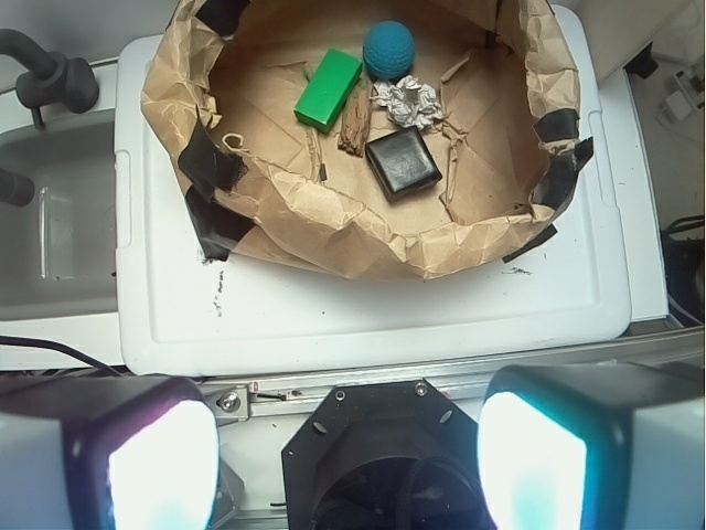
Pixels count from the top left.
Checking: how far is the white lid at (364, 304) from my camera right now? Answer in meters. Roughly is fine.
0.29 m
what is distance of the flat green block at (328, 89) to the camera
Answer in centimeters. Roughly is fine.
29 cm
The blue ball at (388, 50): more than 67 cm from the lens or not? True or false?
False
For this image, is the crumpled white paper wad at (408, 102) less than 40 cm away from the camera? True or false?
True
